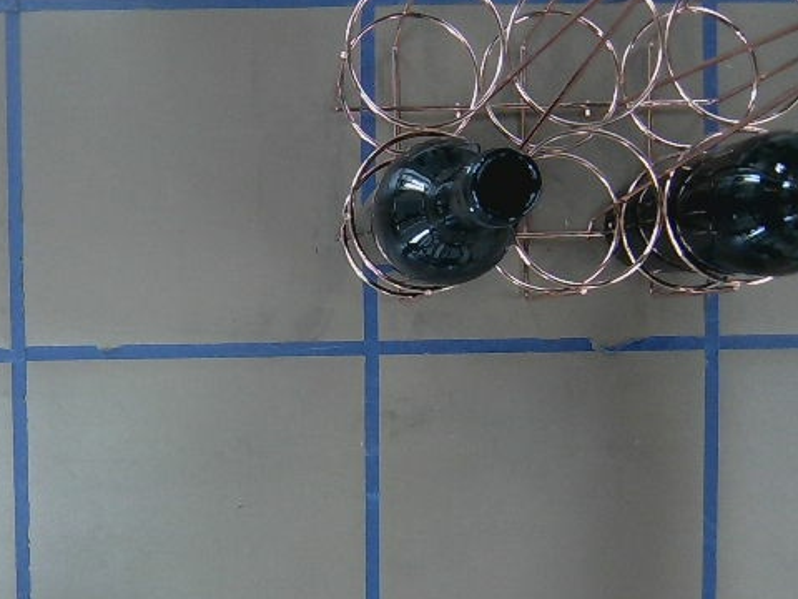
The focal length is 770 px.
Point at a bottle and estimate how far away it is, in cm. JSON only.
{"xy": [466, 185], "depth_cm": 28.4}
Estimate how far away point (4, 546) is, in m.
0.54
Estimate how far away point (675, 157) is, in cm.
52.9
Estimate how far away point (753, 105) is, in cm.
51.2
